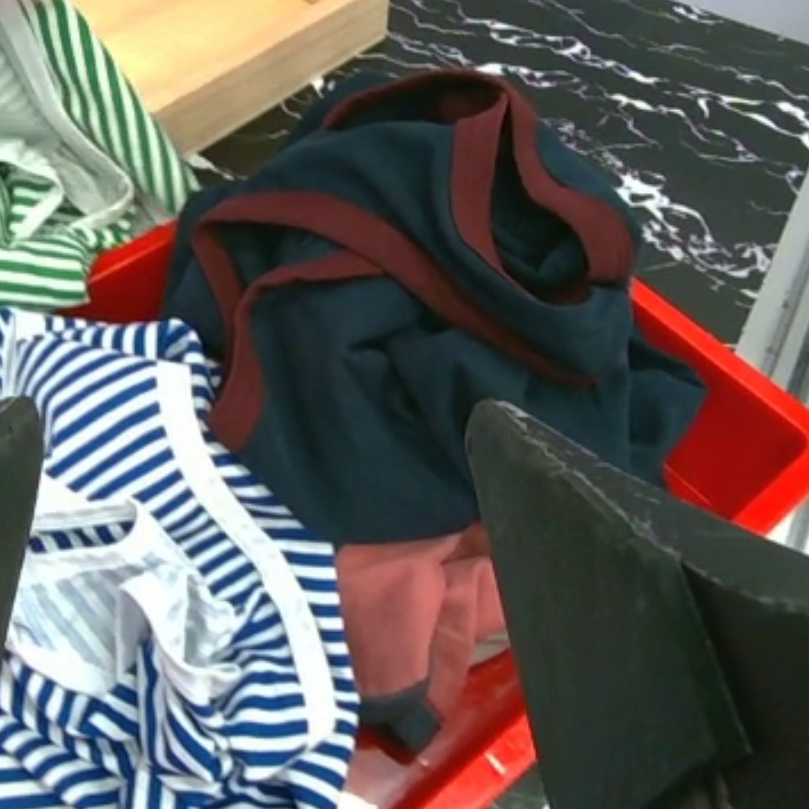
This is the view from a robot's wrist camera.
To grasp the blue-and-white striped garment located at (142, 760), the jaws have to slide left.
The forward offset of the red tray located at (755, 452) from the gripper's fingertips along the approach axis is 13.4 cm.
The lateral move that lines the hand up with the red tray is 22.4 cm to the right.
